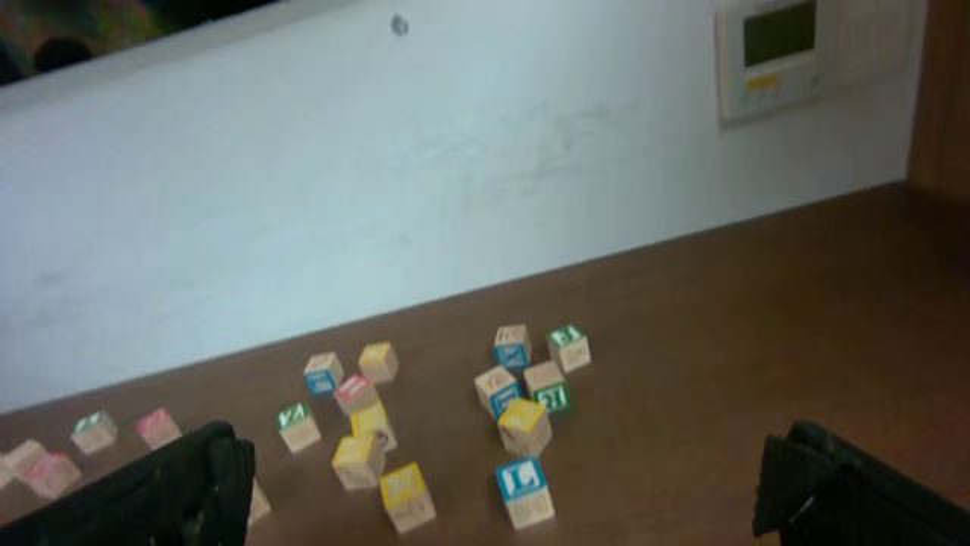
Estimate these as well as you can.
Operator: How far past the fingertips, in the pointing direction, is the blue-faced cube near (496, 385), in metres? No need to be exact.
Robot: 0.29 metres.
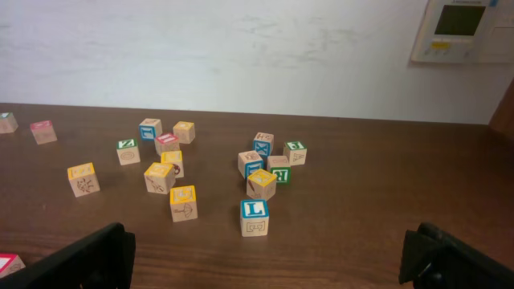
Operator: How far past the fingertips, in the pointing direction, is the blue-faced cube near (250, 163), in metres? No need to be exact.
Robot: 0.28 metres.
